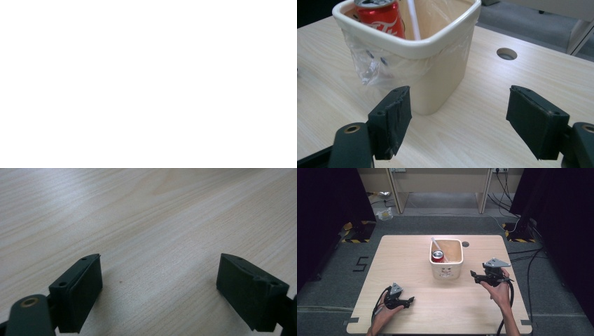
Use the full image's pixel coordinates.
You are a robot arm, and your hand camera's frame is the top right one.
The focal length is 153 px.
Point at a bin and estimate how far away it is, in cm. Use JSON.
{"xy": [437, 87], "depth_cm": 21.8}
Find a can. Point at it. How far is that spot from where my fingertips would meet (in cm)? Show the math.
Where the fingertips would meet: pixel (457, 92), depth: about 11.2 cm
Can: pixel (381, 17), depth: about 19.7 cm
Forward = object depth - fingertip depth = 19.7 - 11.2 = 8.5 cm
Right of the fingertips: about -9.2 cm
Down from the fingertips: about -9.2 cm
Distance = sqrt(forward^2 + right^2 + down^2) = sqrt(8.5^2 + (-9.2)^2 + (-9.2)^2) = 15.5 cm
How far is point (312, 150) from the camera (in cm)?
22.2
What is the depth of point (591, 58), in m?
1.38
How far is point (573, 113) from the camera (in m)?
0.27
